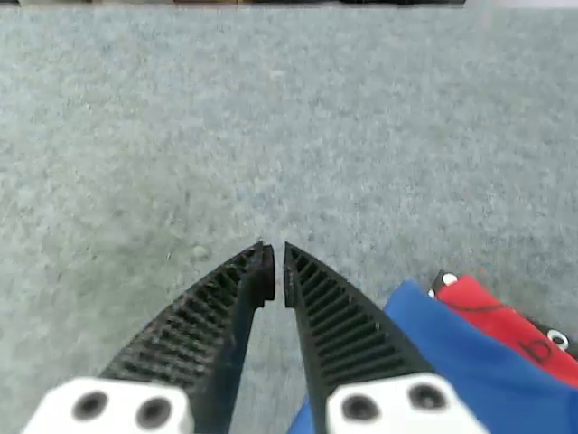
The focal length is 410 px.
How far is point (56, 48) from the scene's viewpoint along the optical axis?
0.469 m

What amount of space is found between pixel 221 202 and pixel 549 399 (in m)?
0.275

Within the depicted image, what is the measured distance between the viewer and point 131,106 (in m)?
0.425

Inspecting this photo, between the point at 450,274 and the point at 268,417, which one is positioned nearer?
the point at 268,417

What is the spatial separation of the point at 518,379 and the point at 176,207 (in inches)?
11.22

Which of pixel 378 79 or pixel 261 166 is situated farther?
pixel 378 79

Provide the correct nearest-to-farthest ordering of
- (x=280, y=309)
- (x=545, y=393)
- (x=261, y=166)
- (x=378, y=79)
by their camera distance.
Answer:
(x=545, y=393) → (x=280, y=309) → (x=261, y=166) → (x=378, y=79)

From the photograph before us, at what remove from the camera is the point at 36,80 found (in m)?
0.447

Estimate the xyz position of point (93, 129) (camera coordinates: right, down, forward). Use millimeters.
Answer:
(-191, -81, 413)

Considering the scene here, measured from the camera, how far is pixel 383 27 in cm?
46.7

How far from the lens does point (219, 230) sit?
1.164 ft

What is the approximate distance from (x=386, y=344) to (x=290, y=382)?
0.227 meters

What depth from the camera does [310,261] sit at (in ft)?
0.403

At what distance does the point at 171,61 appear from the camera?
1.482 feet

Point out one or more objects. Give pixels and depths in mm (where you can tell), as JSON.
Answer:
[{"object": "blue shirt", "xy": [442, 348]}, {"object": "red shirt", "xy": [492, 317], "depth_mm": 269}]

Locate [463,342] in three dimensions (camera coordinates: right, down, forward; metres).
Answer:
(0.109, 0.079, 0.249)

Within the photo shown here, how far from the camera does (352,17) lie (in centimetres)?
47.6

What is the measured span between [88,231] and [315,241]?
19.9 cm
